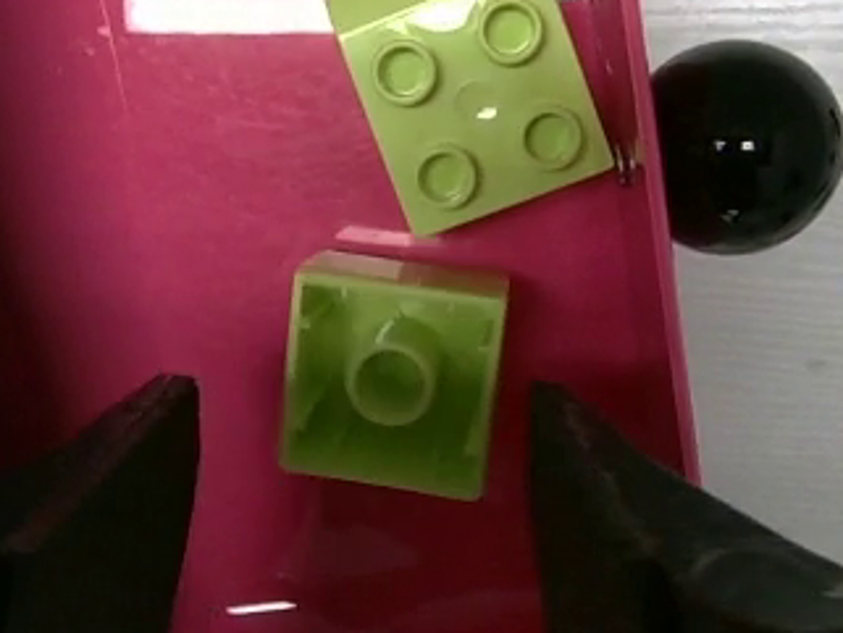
**On the screen, which way vertically is the black knob from the lime brick at x=442, y=1? Up or down?
Options: up | down**
down

**As pictured, are the gripper fingers to the right or the left of the black knob?
Options: left | right**
left

**gripper needs to line up with the lime brick at x=442, y=1. which way should it move sideways, left or right?
Options: right | left**
right

**Would advancing the gripper 0.9 centimetres along its pointing direction leave the fingertips short of the point level with the black knob?
Options: Yes | No**
Yes

